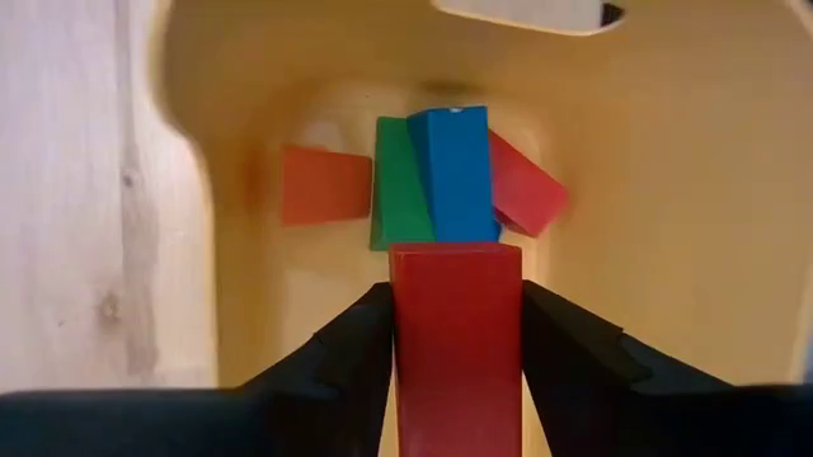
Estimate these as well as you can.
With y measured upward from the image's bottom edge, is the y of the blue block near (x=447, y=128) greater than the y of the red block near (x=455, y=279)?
yes
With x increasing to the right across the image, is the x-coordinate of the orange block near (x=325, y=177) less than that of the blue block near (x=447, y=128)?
yes
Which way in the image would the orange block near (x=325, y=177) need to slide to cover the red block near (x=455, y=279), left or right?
right
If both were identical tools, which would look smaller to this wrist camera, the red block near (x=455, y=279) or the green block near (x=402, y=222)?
the green block
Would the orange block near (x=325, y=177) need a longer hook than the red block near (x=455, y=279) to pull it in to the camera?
yes
